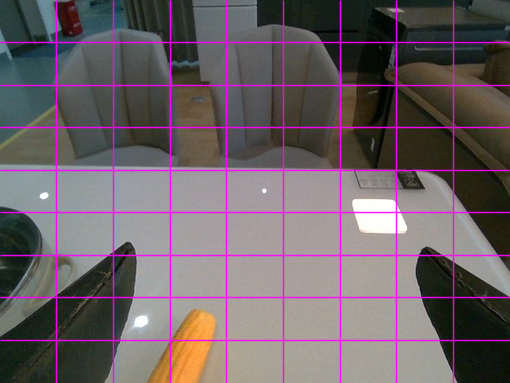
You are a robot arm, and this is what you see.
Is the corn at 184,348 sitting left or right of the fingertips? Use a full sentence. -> In this image, the corn at 184,348 sits on the gripper's left.
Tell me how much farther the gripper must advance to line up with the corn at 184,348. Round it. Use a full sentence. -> The gripper's remaining advance to be level with the corn at 184,348 is 6 inches.
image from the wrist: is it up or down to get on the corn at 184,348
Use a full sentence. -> In image space, the end effector points at the corn at 184,348 after moving down.
